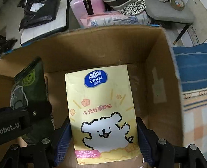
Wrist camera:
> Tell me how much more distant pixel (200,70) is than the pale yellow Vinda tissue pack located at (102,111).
7.4 cm
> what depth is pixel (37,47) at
13.3 cm
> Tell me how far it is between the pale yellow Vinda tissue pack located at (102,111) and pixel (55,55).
11.2 cm
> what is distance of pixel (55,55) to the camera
16.0 cm
